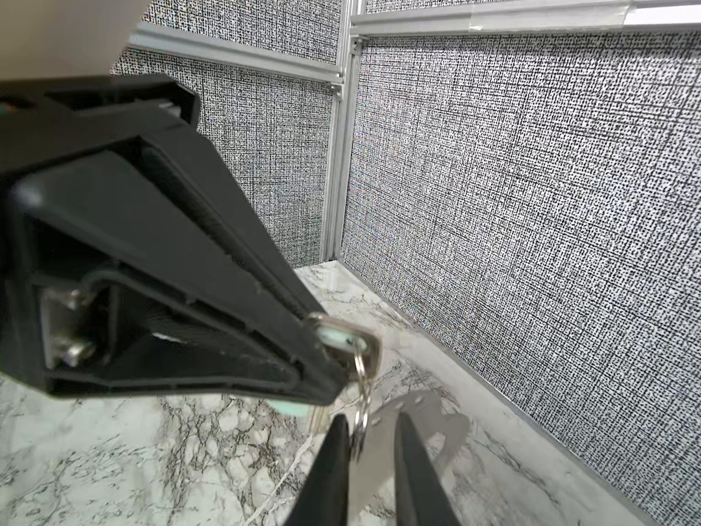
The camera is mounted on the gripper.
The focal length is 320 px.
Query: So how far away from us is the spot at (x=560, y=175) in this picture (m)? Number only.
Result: 0.385
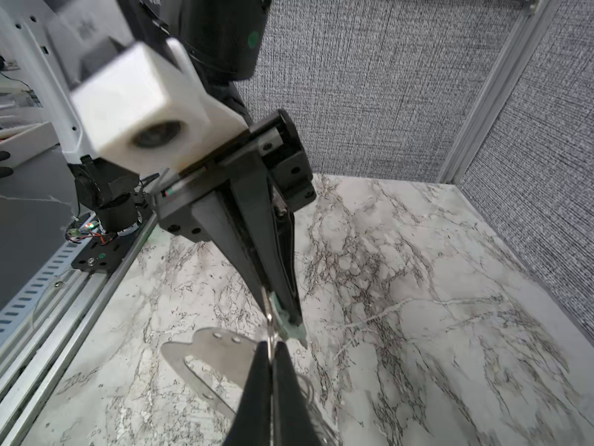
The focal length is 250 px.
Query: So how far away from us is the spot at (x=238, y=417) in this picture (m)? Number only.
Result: 0.062
